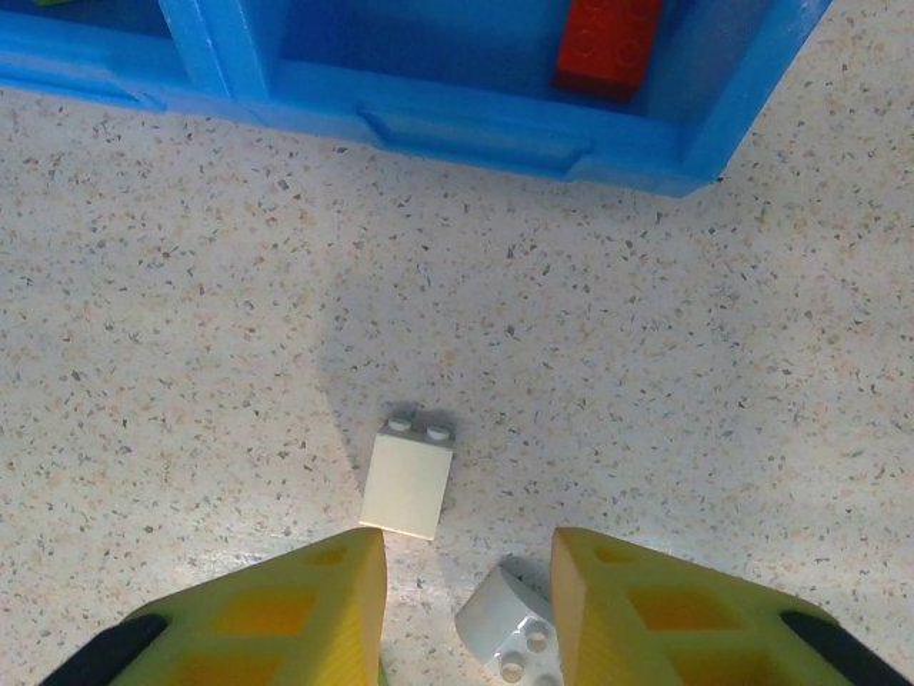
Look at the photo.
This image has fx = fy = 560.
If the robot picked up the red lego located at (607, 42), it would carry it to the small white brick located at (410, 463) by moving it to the left in the frame.
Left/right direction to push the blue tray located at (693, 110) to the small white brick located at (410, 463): left.
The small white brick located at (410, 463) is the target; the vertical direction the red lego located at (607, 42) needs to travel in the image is down.
